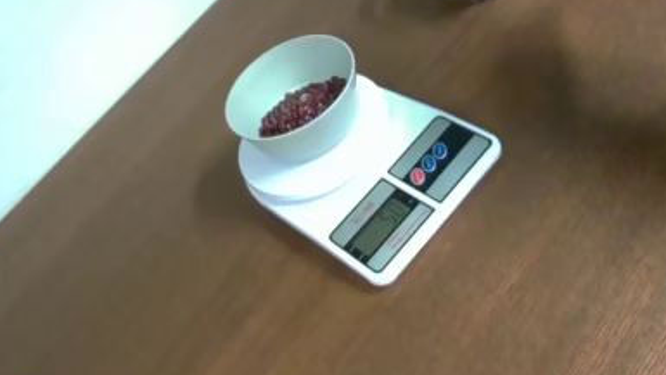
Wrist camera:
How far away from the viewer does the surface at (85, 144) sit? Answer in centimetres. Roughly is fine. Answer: 73
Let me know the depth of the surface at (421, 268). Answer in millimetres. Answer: 427
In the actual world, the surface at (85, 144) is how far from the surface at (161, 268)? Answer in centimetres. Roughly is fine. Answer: 28
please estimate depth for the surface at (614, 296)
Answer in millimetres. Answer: 362
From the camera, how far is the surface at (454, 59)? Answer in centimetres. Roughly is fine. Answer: 55
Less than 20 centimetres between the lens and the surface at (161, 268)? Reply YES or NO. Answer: NO
